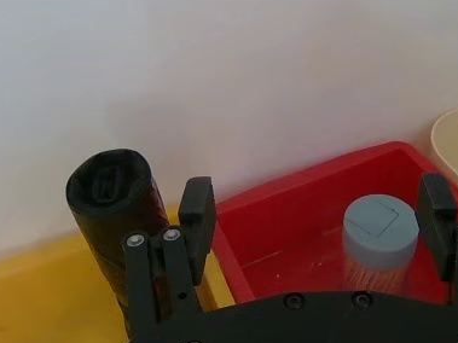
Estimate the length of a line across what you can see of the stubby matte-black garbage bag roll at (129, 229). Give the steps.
True span ≈ 3.9 cm
Edge pixels: (91, 248), (164, 214)
Apparent span = √((164 - 91)² + (248 - 214)²) = 81 px
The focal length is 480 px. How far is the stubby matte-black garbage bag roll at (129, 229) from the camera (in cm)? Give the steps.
Depth = focal length × true span / apparent span = 480 × 3.9 / 81 = 23.1 cm
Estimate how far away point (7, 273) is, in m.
0.309
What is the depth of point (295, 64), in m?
0.319
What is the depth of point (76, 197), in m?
0.228
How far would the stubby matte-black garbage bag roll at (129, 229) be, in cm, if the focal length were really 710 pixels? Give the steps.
Depth = focal length × true span / apparent span = 710 × 3.9 / 81 = 34.2 cm
